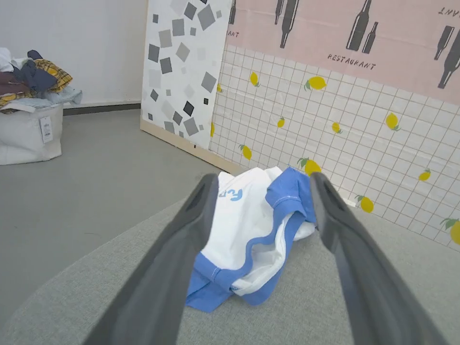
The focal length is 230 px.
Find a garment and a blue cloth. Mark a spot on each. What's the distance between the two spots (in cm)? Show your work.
Garment: pixel (264, 211), depth ≈ 29.0 cm
Blue cloth: pixel (287, 195), depth ≈ 27.3 cm
Gap in the image plane ≈ 3.4 cm
Depth gap = 29.0 − 27.3 = 1.7 cm
Distance = √(gap in the image plane² + depth gap²) = √(3.4² + 1.7²) = 3.8 cm
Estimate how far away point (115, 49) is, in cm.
156.9
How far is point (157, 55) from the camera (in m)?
1.28
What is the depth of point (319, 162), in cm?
102.0
